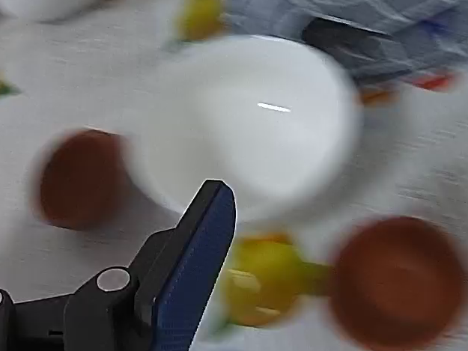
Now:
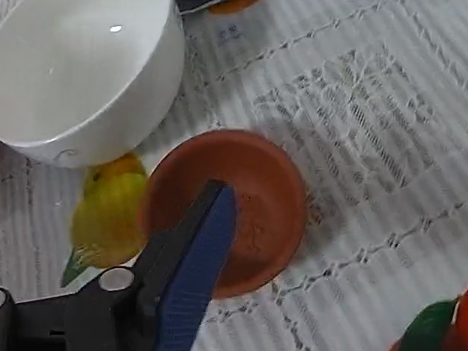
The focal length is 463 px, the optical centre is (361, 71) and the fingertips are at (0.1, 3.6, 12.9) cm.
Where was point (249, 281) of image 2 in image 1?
[410, 341]
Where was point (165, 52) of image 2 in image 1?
[338, 141]
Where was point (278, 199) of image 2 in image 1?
[434, 274]
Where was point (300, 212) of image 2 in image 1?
[457, 287]
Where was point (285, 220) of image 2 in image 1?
[441, 292]
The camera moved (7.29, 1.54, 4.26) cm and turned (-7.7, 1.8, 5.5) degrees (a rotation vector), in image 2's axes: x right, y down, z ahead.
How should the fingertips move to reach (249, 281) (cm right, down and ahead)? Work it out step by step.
Match in image 1: (410, 341)
Lens distortion: too large to triangulate
Depth ≈ 15.0 cm
Right of the camera ≈ -4.0 cm
Down from the camera ≈ 7.5 cm
Offset = (right, down, depth) - fingertips = (-4.0, 7.5, 15.0) - (0.1, 3.6, 12.9) = (-4.1, 3.9, 2.1) cm
Between the fingers? no
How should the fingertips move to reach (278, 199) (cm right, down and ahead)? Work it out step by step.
Match in image 1: (434, 274)
Lens distortion: too large to triangulate
Depth ≈ 18.4 cm
Right of the camera ≈ -3.4 cm
Down from the camera ≈ 5.3 cm
Offset = (right, down, depth) - fingertips = (-3.4, 5.3, 18.4) - (0.1, 3.6, 12.9) = (-3.5, 1.7, 5.5) cm
Between the fingers? no
